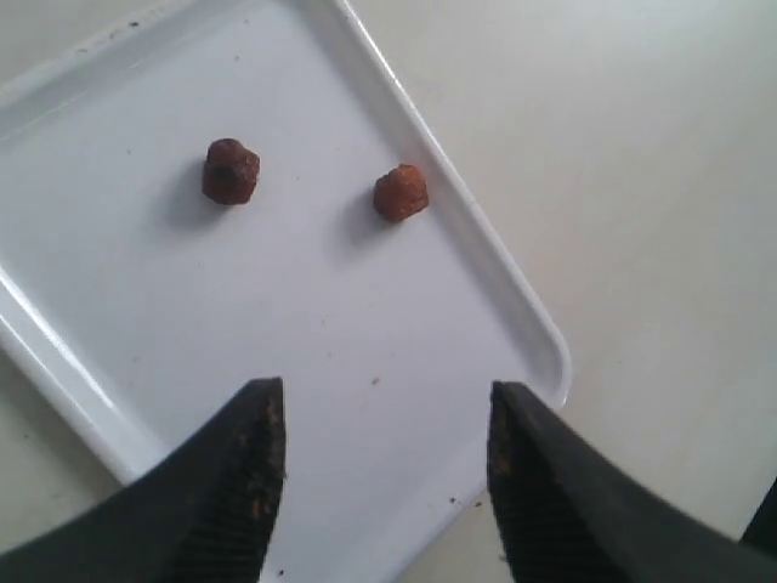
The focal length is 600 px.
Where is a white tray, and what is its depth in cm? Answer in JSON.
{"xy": [149, 298], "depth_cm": 24.5}
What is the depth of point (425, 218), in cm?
29.0
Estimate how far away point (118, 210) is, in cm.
24.1
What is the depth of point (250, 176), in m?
0.241
